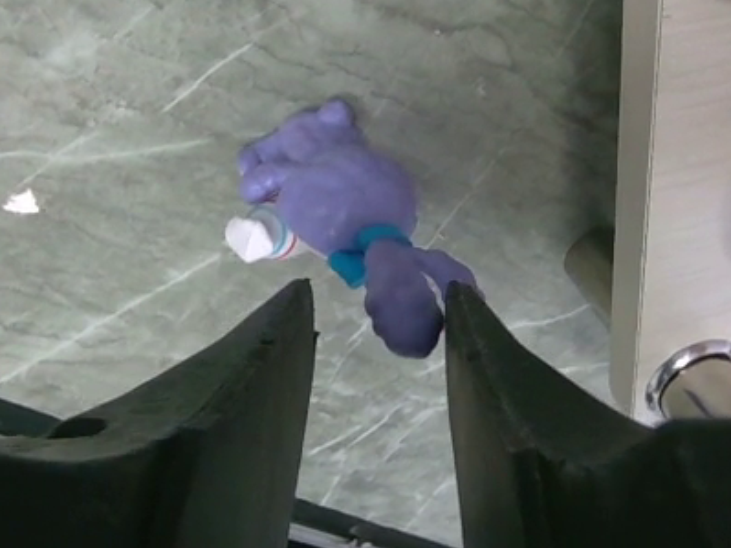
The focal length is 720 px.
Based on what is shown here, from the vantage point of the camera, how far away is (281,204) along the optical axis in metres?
0.178

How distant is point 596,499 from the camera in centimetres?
4.3

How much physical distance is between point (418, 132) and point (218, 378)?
0.462ft

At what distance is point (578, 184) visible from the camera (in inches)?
9.46

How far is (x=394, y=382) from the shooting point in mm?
280

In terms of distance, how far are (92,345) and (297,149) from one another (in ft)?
0.337

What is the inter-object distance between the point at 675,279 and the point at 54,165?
173 mm

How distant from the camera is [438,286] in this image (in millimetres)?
149

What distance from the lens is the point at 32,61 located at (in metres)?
0.187

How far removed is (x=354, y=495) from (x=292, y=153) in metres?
0.175

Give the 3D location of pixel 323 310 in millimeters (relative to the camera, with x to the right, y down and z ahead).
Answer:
(-14, 12, 253)

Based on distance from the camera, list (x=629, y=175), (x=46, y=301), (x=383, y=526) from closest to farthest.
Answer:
(x=629, y=175) → (x=46, y=301) → (x=383, y=526)

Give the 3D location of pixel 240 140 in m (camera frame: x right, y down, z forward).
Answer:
(-0.036, -0.039, 0.210)

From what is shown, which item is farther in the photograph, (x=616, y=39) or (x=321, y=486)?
(x=321, y=486)

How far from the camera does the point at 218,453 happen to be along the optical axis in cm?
7.7

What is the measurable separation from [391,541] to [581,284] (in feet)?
0.532

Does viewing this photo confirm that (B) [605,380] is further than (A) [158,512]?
Yes

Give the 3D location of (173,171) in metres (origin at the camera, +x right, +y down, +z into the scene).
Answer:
(-0.056, -0.030, 0.212)

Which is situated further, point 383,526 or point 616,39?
point 383,526

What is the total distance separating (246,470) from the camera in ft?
0.294

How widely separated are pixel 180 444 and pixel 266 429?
0.031 meters

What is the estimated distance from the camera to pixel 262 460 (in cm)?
9.8

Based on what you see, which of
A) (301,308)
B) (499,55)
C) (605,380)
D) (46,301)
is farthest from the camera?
(605,380)
